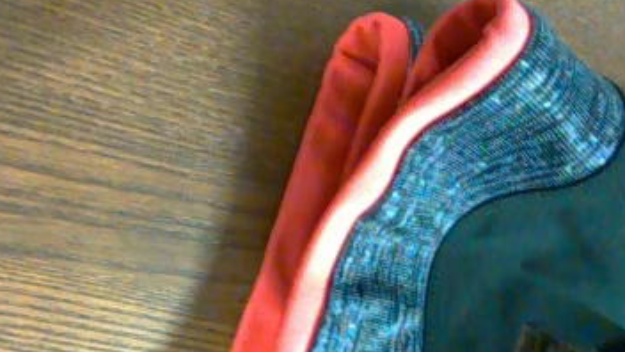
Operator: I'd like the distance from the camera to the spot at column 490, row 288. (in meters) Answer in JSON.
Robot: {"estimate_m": 0.203}
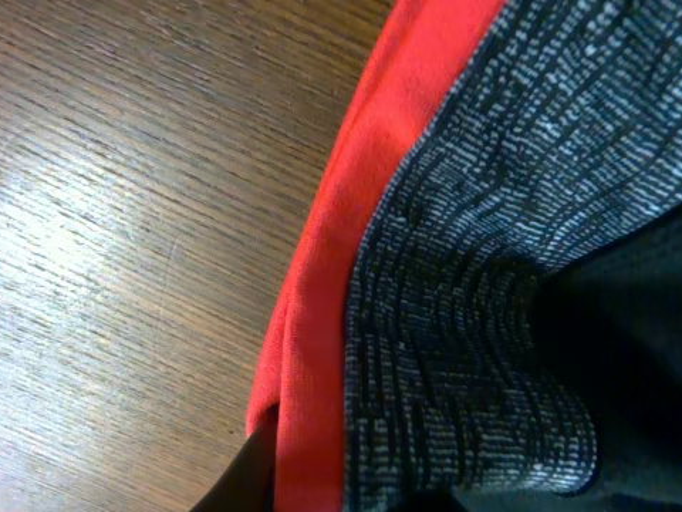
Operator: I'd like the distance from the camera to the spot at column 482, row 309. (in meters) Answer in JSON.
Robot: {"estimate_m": 0.087}
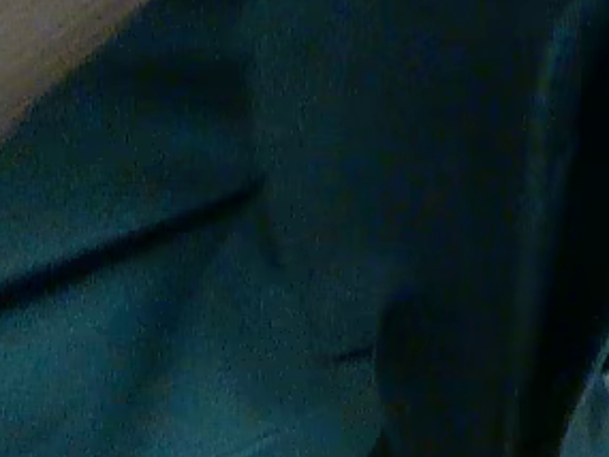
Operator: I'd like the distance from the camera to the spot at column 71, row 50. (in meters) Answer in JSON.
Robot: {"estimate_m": 0.150}
